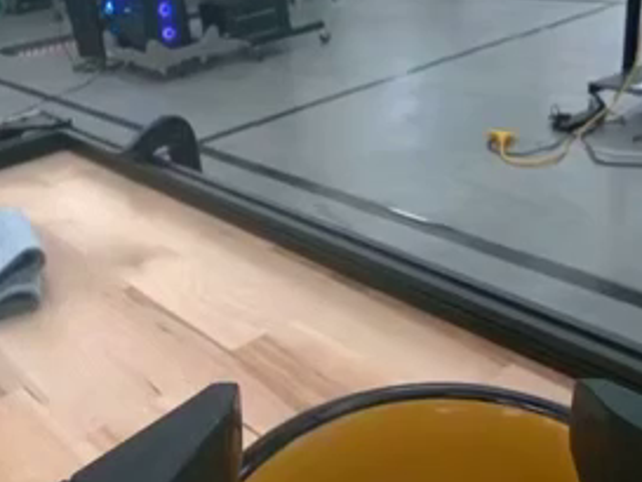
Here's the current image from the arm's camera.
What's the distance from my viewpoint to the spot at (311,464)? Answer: Somewhere near 199 millimeters.
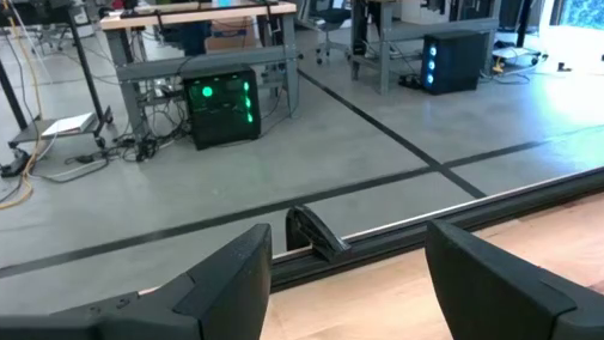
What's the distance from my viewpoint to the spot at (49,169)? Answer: Somewhere near 2502 millimeters.
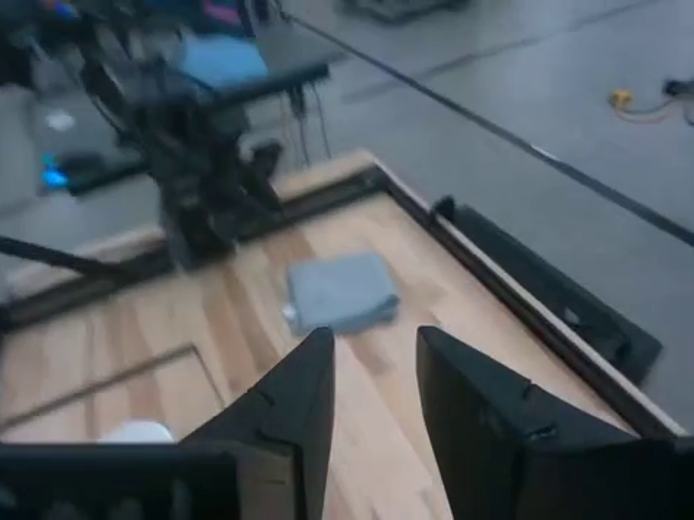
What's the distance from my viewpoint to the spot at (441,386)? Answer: Somewhere near 87 millimeters.
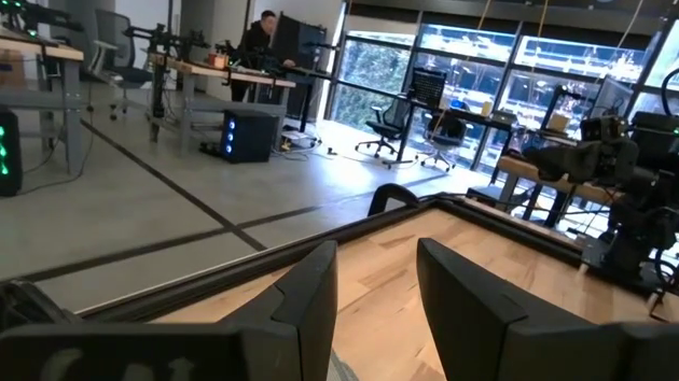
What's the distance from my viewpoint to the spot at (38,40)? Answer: Somewhere near 2211 millimeters.
